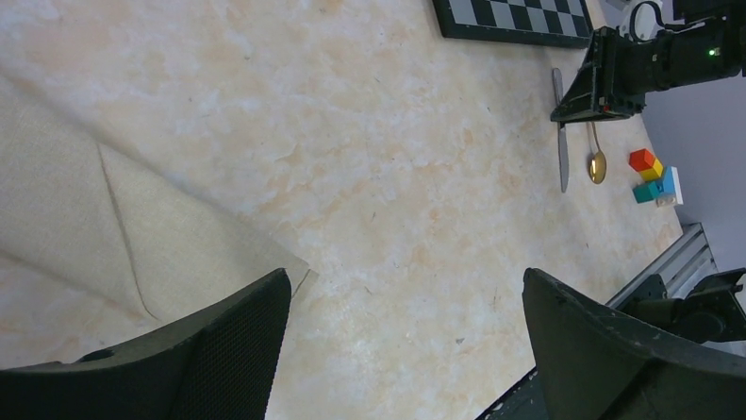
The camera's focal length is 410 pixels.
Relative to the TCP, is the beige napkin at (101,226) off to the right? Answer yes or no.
no
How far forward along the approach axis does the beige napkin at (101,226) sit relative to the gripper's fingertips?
around 0.081 meters
